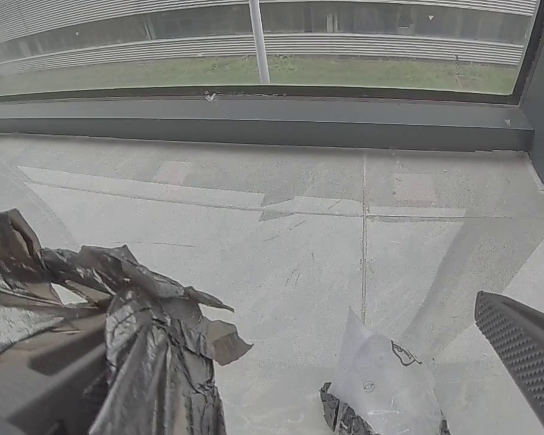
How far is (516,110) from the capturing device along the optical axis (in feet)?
1.208

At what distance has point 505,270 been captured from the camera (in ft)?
0.951

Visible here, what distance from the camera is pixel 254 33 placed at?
0.413 metres

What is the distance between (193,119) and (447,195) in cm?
38.8

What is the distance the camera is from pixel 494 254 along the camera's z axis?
303mm

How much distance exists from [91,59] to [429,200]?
63.4 centimetres

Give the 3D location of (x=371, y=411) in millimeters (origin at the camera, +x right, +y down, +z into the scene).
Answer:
(61, 132, 192)

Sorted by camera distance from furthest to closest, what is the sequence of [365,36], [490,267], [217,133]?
1. [217,133]
2. [365,36]
3. [490,267]

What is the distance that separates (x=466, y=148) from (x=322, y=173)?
0.220 metres

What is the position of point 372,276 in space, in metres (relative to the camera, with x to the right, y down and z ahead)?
(0.104, 0.065, 0.323)

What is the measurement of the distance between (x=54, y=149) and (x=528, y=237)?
2.613ft

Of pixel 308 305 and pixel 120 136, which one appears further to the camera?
pixel 120 136

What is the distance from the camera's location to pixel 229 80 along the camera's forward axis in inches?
19.25

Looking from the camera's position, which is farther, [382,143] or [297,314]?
[382,143]

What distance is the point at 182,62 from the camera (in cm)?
48.0

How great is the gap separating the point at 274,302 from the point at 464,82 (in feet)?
1.365

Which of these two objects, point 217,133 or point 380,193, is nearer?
point 380,193

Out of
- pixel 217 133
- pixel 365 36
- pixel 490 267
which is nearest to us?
pixel 490 267

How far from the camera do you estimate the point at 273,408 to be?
265mm

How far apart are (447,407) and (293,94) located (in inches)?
17.91

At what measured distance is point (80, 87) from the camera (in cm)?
57.6

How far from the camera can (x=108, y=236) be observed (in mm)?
408

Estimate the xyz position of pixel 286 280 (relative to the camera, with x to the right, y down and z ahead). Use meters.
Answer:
(0.015, 0.067, 0.338)
